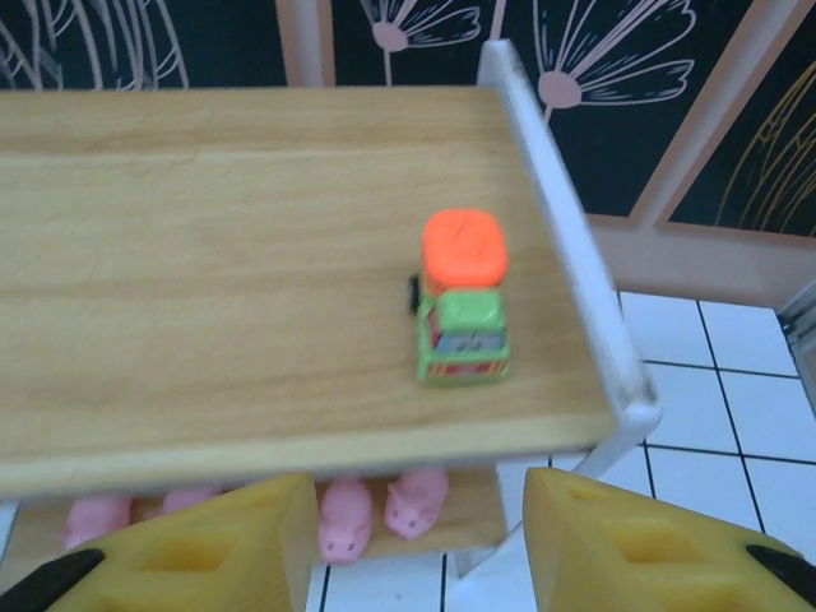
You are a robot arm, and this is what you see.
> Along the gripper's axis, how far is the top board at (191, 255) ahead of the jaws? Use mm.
114 millimetres along the approach axis.
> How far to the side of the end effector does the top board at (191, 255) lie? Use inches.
It's 3.4 inches left.
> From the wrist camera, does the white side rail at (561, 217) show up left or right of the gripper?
I'd say right.
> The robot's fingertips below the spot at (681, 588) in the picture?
No.
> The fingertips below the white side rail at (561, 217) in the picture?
Yes.
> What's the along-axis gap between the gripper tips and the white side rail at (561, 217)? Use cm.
11.0 centimetres more.
